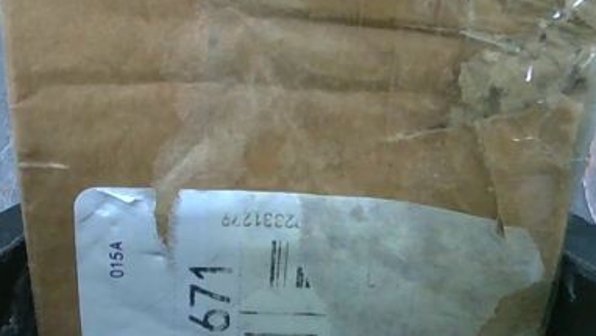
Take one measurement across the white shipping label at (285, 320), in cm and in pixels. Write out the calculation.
Real span ~ 5.3 cm
Opposite edges: (81, 320), (486, 320)
Span in pixels = 486 - 81 = 405 px
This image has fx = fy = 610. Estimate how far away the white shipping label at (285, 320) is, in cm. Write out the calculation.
Distance from the camera = focal length * real span / span in pixels = 610 * 5.3 / 405 = 8.0 cm
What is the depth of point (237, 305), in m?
0.08
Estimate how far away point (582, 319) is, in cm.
7.3
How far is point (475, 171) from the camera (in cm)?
7.2
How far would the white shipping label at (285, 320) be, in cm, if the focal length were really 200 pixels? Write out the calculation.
Distance from the camera = focal length * real span / span in pixels = 200 * 5.3 / 405 = 2.6 cm
